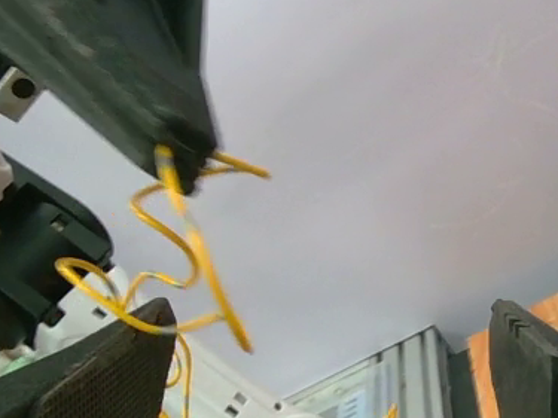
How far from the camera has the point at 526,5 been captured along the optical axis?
22.64 inches

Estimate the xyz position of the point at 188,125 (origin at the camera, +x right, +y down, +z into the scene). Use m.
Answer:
(-0.015, -0.014, 0.110)

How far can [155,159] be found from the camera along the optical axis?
4.41 inches

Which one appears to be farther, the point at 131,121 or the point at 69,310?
the point at 69,310

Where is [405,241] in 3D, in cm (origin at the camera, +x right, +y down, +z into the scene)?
(14.0, 3.6, 69.6)

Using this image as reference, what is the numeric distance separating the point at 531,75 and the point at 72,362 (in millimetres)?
588

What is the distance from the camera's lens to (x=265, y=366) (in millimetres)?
798

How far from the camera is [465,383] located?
0.643 metres

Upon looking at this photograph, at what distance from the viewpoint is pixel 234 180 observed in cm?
69.7

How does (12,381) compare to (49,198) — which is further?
(49,198)

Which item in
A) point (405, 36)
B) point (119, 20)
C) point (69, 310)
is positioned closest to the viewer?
point (119, 20)

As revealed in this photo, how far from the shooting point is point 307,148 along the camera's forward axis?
2.193 ft

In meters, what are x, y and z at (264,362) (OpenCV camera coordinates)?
(-0.017, 0.190, 0.795)

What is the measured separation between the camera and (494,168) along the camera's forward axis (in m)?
0.645

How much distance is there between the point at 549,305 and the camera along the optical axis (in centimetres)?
63.4

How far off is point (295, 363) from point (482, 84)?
1.322 ft

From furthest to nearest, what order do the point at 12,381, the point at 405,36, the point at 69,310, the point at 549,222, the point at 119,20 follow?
the point at 549,222, the point at 405,36, the point at 69,310, the point at 119,20, the point at 12,381

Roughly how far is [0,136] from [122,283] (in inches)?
14.18

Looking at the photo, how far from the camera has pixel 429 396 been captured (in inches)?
25.24

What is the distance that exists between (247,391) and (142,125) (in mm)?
342

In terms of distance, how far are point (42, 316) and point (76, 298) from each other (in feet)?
0.073
